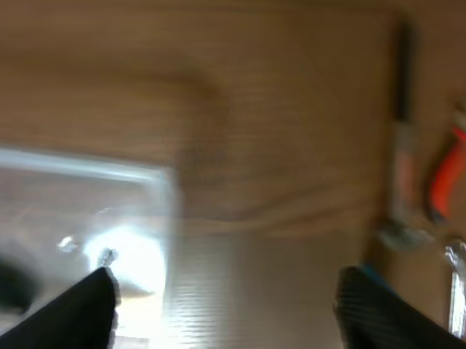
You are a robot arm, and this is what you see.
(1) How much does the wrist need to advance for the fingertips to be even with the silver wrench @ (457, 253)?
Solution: 18.2 cm
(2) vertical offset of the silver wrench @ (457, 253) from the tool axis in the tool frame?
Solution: 12.9 cm down
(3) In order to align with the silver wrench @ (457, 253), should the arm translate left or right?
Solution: right
